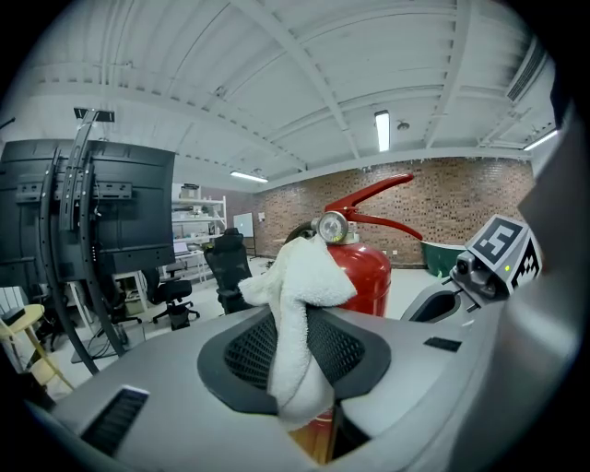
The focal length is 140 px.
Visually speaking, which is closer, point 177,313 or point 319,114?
point 177,313

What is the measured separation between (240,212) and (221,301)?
179.90 inches

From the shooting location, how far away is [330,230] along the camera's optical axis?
147 mm

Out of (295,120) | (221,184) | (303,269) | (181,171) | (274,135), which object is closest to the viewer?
(303,269)

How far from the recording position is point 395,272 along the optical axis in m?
2.570

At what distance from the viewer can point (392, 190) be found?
8.901 ft

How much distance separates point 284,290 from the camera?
0.300 feet

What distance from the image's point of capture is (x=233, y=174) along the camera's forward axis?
3022mm

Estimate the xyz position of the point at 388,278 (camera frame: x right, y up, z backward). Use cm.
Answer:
(10.5, -5.1, -12.7)

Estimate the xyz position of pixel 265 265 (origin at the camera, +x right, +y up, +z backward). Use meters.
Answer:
(-0.716, -0.987, -3.832)

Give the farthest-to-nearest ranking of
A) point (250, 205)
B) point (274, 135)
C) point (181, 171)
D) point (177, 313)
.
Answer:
1. point (250, 205)
2. point (181, 171)
3. point (274, 135)
4. point (177, 313)

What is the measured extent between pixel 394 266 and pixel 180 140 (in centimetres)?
529.4

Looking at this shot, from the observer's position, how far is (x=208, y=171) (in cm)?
328.6

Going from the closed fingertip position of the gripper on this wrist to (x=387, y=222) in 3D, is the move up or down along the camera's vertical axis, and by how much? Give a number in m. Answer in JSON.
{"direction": "up", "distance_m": 0.063}

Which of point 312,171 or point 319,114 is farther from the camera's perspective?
point 312,171

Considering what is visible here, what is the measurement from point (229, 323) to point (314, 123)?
284.2 cm

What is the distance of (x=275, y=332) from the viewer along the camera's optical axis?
93mm

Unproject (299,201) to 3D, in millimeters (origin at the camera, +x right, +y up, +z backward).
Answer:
(256, 871, -4009)

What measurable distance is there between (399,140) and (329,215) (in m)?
3.612

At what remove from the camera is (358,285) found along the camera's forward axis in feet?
0.378

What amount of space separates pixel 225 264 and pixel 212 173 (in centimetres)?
325.4

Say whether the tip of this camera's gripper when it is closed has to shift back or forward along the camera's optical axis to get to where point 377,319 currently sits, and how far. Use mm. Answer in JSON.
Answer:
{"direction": "back", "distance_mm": 48}

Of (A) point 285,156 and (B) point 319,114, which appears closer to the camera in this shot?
(B) point 319,114

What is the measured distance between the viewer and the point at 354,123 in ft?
6.414

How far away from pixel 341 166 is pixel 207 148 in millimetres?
3209

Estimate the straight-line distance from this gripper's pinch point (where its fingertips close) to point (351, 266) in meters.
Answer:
0.054

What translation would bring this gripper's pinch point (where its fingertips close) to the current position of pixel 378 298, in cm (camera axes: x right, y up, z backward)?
(7.9, -1.3, -0.7)
